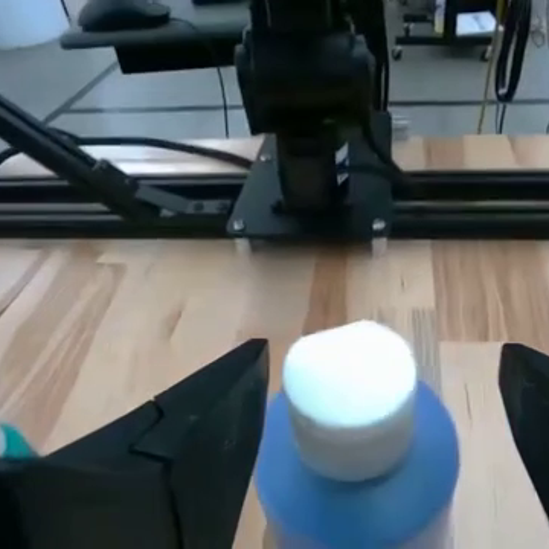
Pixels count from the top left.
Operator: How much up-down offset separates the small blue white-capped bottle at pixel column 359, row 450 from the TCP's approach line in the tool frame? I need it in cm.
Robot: Down by 0.7cm.
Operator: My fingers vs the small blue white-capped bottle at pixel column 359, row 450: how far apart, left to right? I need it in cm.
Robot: Left by 0.7cm.
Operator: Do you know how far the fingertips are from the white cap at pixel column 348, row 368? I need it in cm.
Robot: 1.7cm.
